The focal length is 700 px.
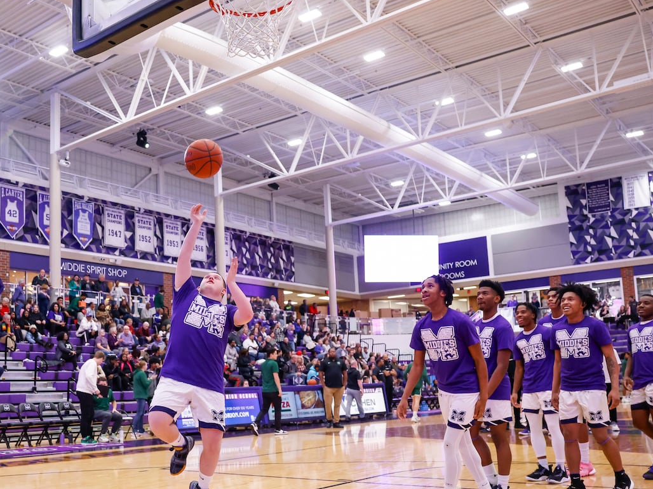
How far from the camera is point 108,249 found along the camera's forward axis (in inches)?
989

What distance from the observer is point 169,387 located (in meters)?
4.75

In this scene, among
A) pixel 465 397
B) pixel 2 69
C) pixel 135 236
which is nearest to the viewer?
pixel 465 397

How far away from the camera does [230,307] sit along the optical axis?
5159mm

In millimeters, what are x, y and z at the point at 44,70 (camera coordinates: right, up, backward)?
(-8188, 5042, -20361)

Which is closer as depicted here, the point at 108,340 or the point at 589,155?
the point at 108,340

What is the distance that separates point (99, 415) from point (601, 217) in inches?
1014

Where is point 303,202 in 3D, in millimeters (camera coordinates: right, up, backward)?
(-1135, 2092, -35293)

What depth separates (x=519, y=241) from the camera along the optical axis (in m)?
33.8

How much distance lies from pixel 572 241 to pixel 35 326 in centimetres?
2401

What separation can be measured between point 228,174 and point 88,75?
35.6ft

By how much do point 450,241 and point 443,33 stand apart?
1822 cm

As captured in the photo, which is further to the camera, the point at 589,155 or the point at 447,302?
the point at 589,155

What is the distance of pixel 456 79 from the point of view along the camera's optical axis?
21490 millimetres

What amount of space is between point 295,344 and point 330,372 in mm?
7270

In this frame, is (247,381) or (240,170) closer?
(247,381)

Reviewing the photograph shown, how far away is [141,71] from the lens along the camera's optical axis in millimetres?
20367

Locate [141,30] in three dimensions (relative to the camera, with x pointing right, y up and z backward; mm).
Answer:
(-1703, 1972, -6511)

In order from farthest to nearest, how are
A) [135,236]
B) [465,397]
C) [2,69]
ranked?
[135,236]
[2,69]
[465,397]

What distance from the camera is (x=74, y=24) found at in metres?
7.18

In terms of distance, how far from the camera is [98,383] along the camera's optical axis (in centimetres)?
1290

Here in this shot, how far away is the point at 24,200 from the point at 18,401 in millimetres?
10423

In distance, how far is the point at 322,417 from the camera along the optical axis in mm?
17459
